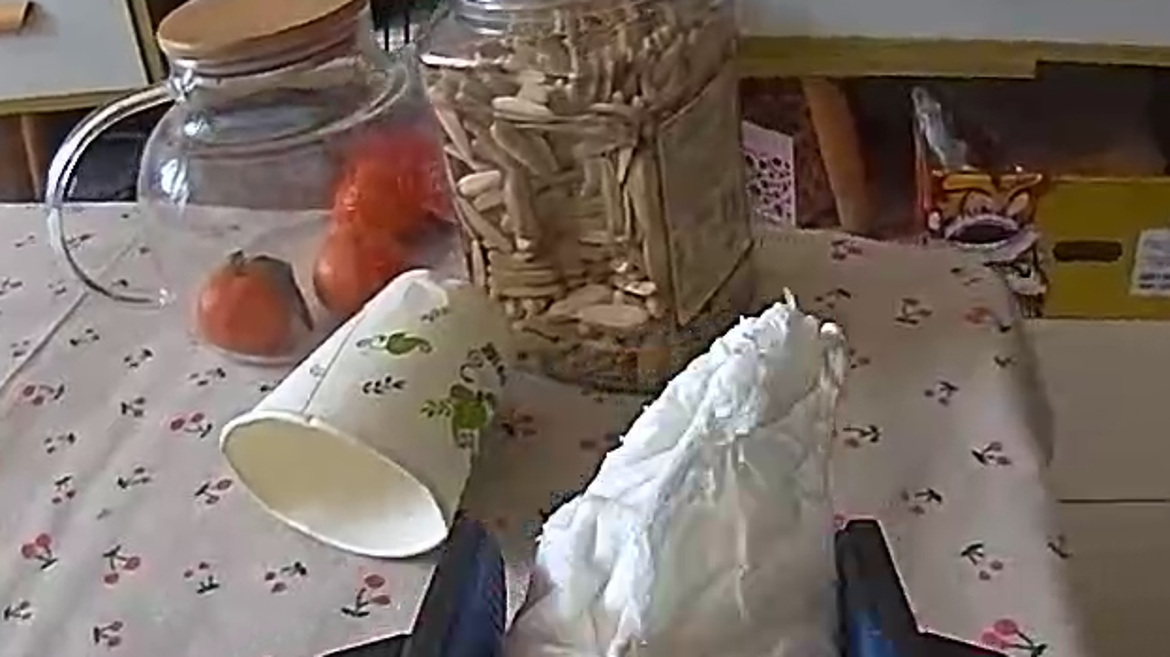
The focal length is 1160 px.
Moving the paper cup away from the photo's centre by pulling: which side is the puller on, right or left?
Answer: left
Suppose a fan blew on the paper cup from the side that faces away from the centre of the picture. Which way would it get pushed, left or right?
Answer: right
